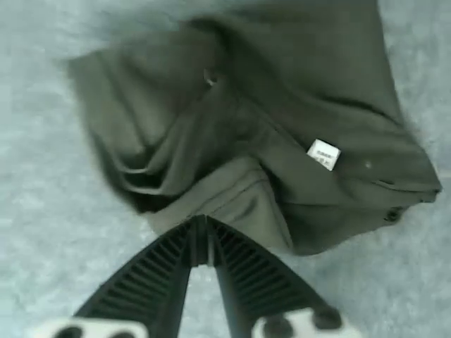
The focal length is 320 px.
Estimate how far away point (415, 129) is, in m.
0.20
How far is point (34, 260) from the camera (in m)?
0.23
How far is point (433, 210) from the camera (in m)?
0.21
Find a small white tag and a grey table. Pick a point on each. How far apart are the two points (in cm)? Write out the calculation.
Small white tag: pixel (323, 154), depth ≈ 17.5 cm
Grey table: pixel (42, 233), depth ≈ 22.1 cm
Gap across the image ≈ 18.8 cm
Depth gap = 22.1 - 17.5 = 4.6 cm
Total distance = √(gap across the image² + depth gap²) = √(18.8² + 4.6²) = 19.4 cm
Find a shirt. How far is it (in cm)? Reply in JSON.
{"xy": [282, 127], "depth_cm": 17.9}
